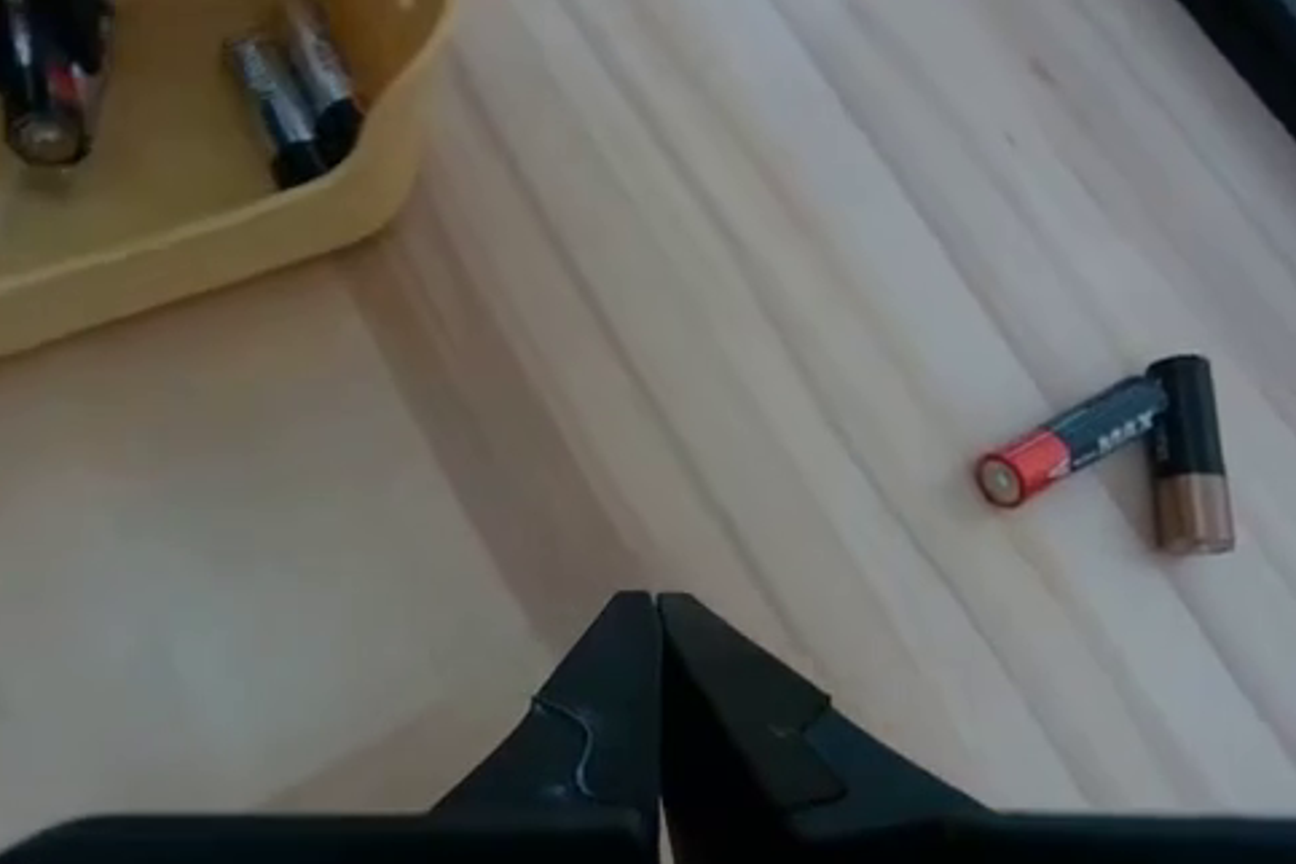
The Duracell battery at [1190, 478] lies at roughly 20 cm from the camera.
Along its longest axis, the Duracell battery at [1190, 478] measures 5 cm.
